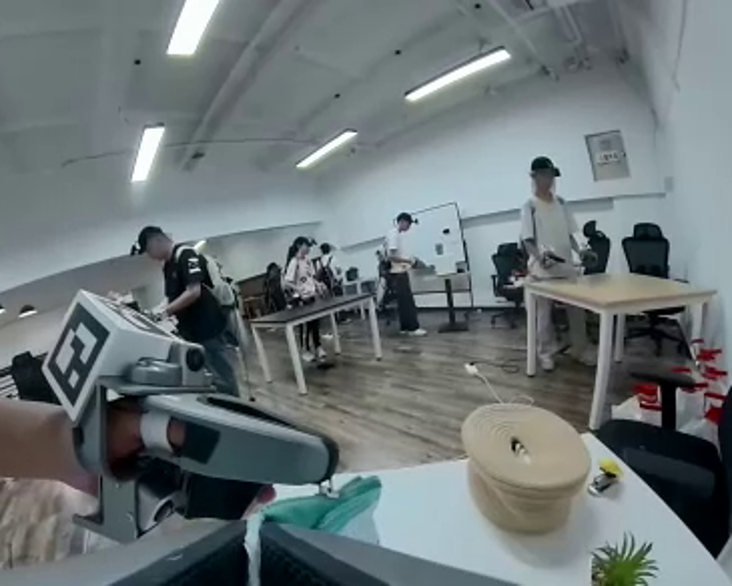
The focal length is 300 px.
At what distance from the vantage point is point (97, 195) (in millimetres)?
3537

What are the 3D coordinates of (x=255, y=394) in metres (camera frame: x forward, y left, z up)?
(2.922, 1.135, -1.057)

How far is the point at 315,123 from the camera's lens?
4.873 meters

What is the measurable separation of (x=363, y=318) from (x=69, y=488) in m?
5.474

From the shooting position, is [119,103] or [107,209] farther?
[107,209]

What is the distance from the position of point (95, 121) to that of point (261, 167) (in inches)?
126.08

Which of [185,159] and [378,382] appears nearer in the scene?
[378,382]

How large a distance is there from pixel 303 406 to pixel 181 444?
103.71 inches

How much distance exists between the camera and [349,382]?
9.847 feet

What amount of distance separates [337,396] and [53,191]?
505.9 centimetres

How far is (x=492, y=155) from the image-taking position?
4704 millimetres

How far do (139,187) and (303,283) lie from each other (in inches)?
127.20

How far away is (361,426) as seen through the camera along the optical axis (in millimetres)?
2117

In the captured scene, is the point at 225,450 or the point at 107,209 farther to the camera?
the point at 107,209

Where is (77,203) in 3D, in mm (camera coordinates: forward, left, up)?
(3301, 4141, 1695)

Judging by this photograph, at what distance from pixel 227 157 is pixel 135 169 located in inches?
88.42

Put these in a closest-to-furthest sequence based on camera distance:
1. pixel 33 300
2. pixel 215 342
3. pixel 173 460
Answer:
pixel 173 460 < pixel 215 342 < pixel 33 300

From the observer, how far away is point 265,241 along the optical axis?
5.986 meters

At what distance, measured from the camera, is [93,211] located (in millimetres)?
3487

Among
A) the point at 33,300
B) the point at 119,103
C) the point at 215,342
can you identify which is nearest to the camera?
the point at 215,342

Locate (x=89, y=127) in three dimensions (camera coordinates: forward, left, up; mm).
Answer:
(2730, 3193, 2412)

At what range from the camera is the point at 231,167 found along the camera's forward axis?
17.172 ft

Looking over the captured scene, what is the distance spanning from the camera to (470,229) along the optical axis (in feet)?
17.092
